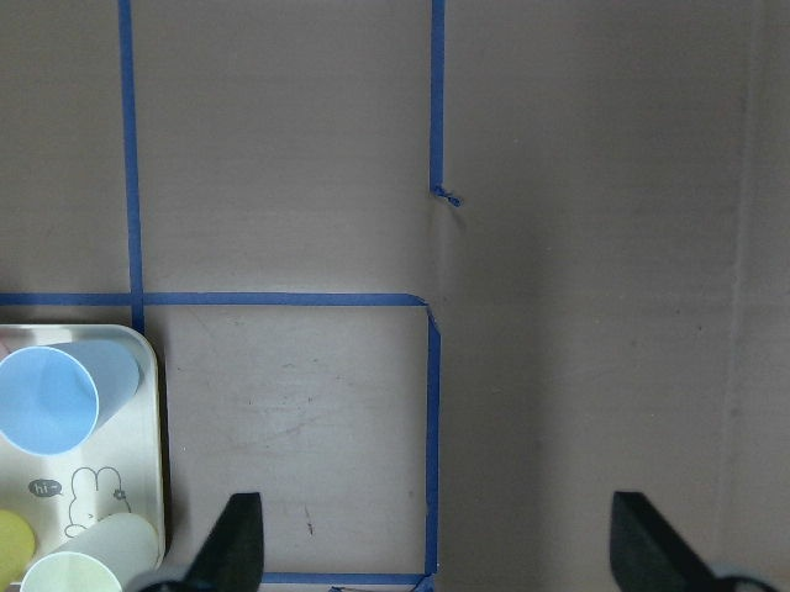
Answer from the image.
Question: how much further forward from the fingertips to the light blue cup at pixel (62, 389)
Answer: 28.4 centimeters

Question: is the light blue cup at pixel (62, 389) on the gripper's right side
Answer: No

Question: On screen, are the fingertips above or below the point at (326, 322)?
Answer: Below

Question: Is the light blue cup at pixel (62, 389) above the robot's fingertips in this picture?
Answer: Yes

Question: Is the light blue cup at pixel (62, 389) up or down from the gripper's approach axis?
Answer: Down

